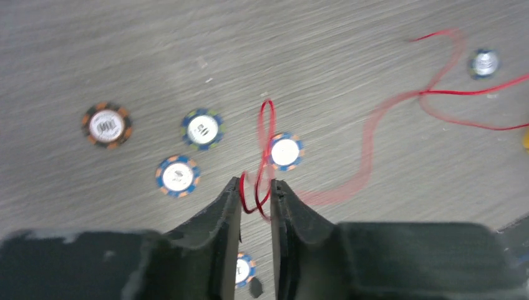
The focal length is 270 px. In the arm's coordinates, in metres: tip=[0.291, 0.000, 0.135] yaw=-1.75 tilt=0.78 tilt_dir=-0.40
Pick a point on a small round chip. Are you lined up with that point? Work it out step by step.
Small round chip: pixel (179, 170)
Going straight down, the gripper lands at: (233, 154)
Gap right in the picture ≈ -0.052 m
Gap up in the picture ≈ -0.014 m
Picture right, in the arm's axes = (cos(yaw), sin(yaw)) = (cos(-1.75), sin(-1.75)) = (-0.178, -0.984)
Picture up, in the arm's axes = (-sin(yaw), cos(yaw)) = (0.984, -0.178)
Move = gap right × picture right + gap up × picture up = -0.052 × (-0.178, -0.984) + (-0.014) × (0.984, -0.178) = (-0.005, 0.054) m
Target = tip + move = (0.291, 0.000) + (-0.005, 0.054) = (0.286, 0.054) m
Length of the move = √((-0.005)² + 0.054²) = 0.054 m
Lined up (within 0.02 m)? 0.054 ≥ 0.02, so no
